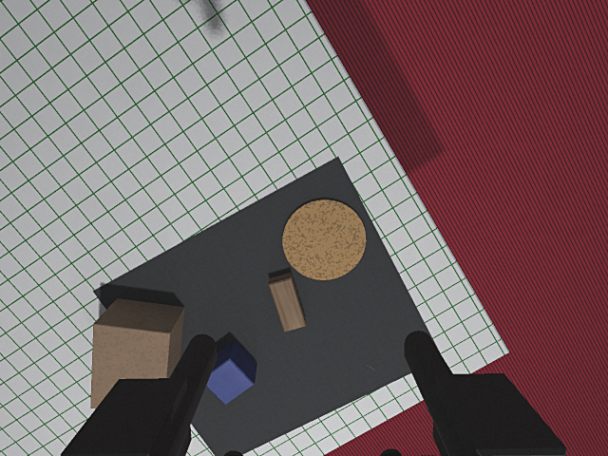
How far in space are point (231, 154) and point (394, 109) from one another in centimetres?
92.5

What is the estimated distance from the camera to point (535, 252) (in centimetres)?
137.5

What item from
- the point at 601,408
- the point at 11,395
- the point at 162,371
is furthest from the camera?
the point at 601,408

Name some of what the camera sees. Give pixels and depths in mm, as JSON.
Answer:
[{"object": "block", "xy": [287, 302], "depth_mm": 455}, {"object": "cube", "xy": [232, 372], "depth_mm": 449}, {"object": "coaster", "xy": [324, 239], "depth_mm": 453}, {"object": "box", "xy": [134, 344], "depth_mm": 416}]

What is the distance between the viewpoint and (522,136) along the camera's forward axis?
1.277 metres

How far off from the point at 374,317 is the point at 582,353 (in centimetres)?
138.6

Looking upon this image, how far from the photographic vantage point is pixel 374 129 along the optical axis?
429mm

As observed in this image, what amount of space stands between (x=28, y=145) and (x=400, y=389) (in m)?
0.490

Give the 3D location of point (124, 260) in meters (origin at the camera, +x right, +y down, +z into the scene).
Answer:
(-0.195, 0.036, 0.457)

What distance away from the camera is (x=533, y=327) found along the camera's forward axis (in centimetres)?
144.6

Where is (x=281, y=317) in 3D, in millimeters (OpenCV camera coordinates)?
(-24, 98, 459)

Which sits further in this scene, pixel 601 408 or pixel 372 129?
pixel 601 408

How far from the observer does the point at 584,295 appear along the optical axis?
1.422 meters

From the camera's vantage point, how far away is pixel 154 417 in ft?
0.361

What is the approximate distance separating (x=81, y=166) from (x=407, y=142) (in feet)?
3.341

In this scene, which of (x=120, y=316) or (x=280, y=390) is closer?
(x=120, y=316)

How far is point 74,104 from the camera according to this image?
0.414m

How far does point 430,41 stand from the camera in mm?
1199
